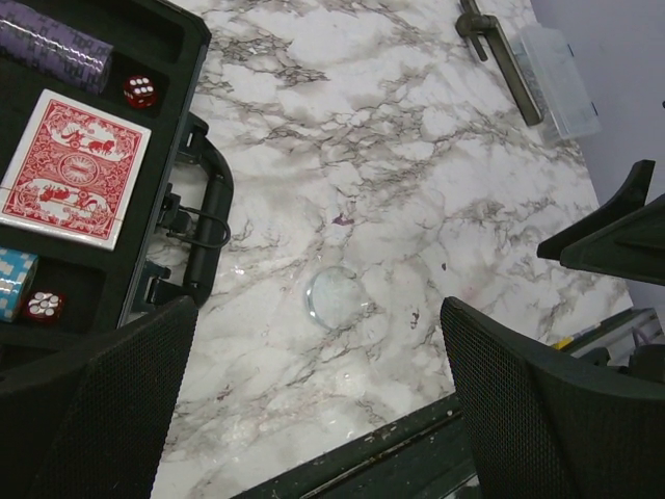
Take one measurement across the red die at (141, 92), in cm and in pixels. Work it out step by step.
Actual size ≈ 2.2 cm
Edges: (124, 92), (155, 92)
Size in pixels = 155 - 124 = 31 px
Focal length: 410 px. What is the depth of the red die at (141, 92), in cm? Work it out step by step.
Depth = focal length · actual size / size in pixels = 410 · 2.2 / 31 = 29.1 cm
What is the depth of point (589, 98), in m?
0.727
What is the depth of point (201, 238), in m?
0.321
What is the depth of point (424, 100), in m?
0.550
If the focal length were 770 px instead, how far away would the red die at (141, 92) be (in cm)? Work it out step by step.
Depth = focal length · actual size / size in pixels = 770 · 2.2 / 31 = 54.6 cm
